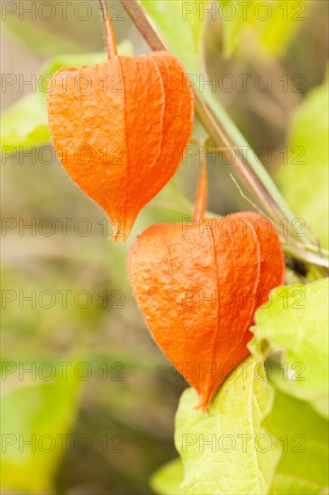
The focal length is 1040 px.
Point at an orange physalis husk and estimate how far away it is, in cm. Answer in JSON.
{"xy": [205, 289], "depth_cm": 28.1}
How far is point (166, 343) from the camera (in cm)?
28.7
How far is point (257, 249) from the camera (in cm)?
28.7
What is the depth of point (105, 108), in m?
0.279
